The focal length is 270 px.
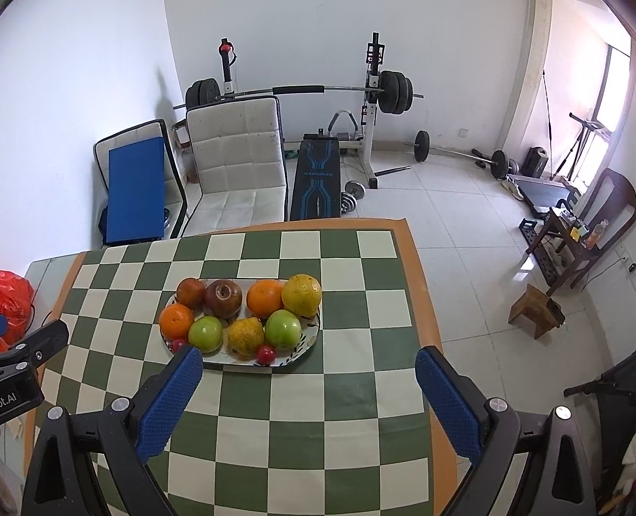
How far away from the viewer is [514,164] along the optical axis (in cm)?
201.3

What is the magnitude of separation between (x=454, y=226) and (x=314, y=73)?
4.953 feet

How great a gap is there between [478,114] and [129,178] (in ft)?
8.887

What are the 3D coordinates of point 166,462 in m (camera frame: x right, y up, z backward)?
(-0.231, -0.311, -0.268)

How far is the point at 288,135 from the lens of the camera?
2.072 m

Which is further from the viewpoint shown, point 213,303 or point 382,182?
point 382,182

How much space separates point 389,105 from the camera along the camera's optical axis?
1.534 meters

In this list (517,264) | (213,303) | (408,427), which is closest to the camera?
(408,427)

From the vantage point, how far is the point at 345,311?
449 mm

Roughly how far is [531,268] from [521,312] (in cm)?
56.5

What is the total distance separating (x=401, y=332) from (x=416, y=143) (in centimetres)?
215.9

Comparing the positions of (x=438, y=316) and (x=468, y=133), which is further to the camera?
(x=468, y=133)

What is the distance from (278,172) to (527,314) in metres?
1.451

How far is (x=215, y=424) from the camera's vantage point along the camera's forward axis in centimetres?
32.0

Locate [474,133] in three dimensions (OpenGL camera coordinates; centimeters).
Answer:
(152.9, 122.7, -208.3)

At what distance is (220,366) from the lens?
381 mm

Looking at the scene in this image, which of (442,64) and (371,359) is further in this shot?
(442,64)

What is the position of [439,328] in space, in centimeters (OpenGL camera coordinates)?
(60.0, -33.9, -117.9)

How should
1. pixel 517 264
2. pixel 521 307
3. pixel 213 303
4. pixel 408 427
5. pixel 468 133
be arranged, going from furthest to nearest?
pixel 468 133, pixel 517 264, pixel 521 307, pixel 213 303, pixel 408 427

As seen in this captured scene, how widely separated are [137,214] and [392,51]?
6.684 feet

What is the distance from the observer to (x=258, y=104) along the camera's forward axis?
0.904m

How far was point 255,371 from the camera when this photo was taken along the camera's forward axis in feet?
1.243

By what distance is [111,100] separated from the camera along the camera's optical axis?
892mm
